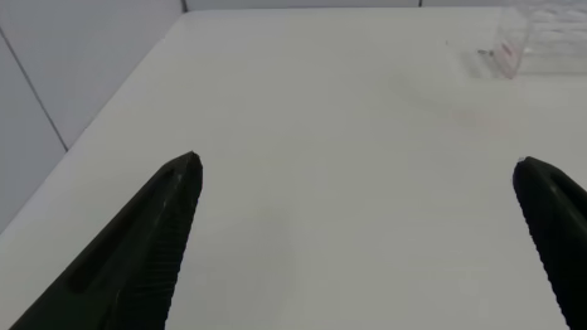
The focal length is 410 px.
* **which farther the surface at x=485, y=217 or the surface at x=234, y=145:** the surface at x=234, y=145
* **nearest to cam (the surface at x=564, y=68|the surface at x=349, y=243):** the surface at x=349, y=243
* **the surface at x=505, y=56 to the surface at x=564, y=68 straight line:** 71 mm
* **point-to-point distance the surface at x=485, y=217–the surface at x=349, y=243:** 112 mm
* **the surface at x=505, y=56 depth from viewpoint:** 491 mm
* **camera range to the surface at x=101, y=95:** 469 mm
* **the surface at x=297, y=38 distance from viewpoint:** 588 mm
